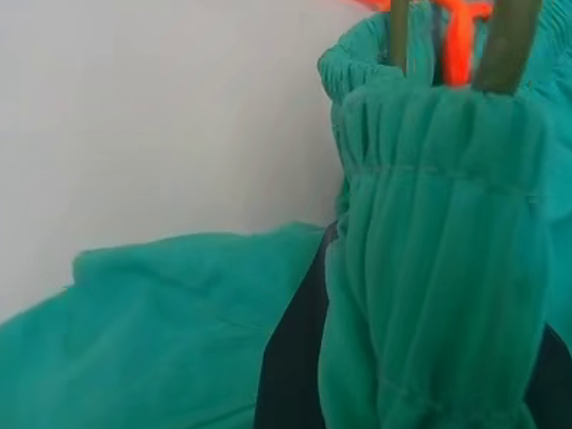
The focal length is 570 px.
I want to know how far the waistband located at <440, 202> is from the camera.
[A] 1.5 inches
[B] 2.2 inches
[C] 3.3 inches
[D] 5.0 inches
B
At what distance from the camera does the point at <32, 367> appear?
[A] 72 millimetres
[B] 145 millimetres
B
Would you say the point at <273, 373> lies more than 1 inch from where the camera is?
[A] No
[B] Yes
B
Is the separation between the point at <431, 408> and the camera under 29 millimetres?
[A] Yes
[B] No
B
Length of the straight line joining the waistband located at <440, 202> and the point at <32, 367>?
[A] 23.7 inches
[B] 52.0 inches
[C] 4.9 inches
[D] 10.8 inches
C
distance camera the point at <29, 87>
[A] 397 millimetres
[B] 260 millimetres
B
